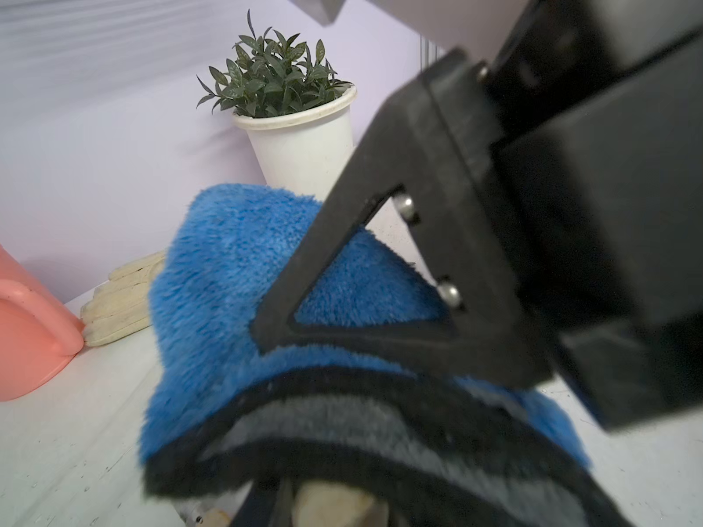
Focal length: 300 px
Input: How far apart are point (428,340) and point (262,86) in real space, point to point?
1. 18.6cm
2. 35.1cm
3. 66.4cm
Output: 2.
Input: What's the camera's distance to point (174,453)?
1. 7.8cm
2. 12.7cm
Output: 1.
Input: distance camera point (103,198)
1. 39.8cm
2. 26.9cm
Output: 1.
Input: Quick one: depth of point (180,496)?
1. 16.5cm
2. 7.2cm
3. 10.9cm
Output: 2.
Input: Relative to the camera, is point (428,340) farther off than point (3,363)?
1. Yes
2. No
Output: 2.
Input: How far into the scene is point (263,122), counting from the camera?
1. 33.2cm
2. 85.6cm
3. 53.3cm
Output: 1.
